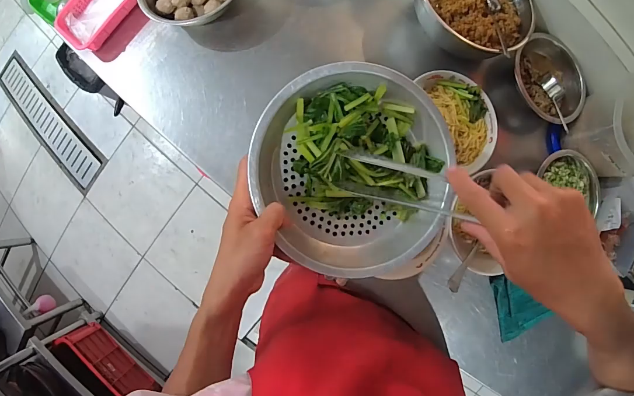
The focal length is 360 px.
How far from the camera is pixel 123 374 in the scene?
1173 mm

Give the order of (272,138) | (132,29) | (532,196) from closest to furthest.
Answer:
(532,196) → (272,138) → (132,29)

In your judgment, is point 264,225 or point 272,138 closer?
point 264,225

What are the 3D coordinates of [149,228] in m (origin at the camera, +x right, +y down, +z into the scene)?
(-0.734, 0.139, 1.455)

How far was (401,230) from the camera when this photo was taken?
0.41 m

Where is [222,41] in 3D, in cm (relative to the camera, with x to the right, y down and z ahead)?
(-16.5, -27.0, 56.7)

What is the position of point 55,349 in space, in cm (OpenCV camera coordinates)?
(-98.9, 58.9, 100.0)

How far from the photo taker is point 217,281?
0.32 meters

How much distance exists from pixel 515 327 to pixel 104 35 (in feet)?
3.11

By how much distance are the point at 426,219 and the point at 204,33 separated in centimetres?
48.0

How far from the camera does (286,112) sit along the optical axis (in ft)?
1.21

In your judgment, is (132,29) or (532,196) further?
(132,29)

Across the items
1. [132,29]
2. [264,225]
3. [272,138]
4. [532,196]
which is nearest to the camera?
[532,196]

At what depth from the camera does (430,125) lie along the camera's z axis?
38.3cm

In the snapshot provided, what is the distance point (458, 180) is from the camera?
260 mm

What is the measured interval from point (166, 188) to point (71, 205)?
0.57 m

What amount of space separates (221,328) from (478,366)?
20.12 inches

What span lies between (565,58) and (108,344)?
1805 mm

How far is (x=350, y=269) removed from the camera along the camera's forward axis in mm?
371

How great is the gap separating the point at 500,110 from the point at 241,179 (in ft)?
1.84

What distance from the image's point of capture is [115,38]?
22.10 inches

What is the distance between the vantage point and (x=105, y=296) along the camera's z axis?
4.849 ft
